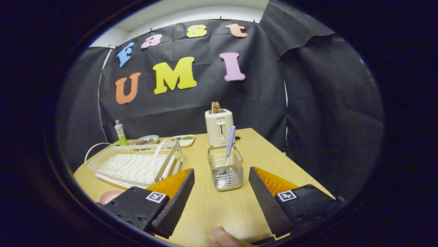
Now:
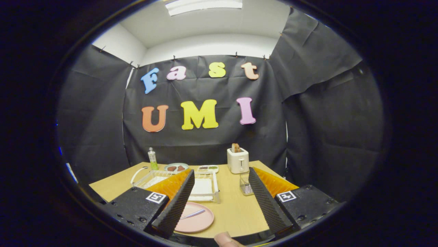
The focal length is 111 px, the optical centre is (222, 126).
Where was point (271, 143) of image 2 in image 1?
[266, 107]
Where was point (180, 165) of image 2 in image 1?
[151, 137]
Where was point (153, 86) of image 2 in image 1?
[127, 58]
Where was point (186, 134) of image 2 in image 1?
[159, 99]
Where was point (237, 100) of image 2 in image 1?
[220, 55]
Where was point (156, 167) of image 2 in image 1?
[125, 144]
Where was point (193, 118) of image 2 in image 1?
[166, 79]
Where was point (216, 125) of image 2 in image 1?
[194, 83]
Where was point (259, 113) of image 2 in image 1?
[249, 69]
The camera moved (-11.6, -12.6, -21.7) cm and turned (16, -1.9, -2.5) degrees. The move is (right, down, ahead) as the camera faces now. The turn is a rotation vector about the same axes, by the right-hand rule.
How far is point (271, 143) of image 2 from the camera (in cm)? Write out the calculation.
In image 1: (266, 107)
Lens distortion: too large to triangulate
Estimated depth ≈ 103.1 cm
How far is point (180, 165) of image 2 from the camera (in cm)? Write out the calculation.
In image 1: (151, 137)
Lens distortion: too large to triangulate
Estimated depth ≈ 83.3 cm
